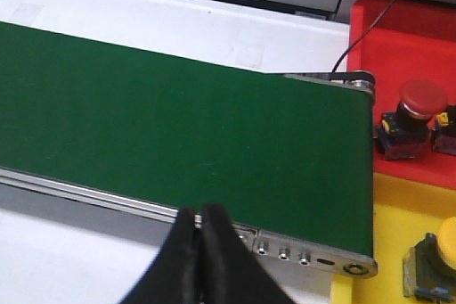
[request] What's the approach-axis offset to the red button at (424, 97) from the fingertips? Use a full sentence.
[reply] The remaining forward travel before the fingers are even with the red button at (424, 97) is 24.7 cm.
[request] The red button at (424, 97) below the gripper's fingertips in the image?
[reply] No.
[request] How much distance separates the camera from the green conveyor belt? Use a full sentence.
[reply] Looking through the camera, the green conveyor belt is about 34.6 cm away.
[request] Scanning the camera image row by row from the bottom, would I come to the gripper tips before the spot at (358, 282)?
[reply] No.
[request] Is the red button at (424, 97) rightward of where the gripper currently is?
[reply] Yes
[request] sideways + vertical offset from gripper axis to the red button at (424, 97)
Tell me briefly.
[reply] Go 18.1 cm to the right and 3.8 cm down.
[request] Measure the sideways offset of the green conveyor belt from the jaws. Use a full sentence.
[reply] The side-to-side move that centers the gripper on the green conveyor belt is 3.3 cm to the left.
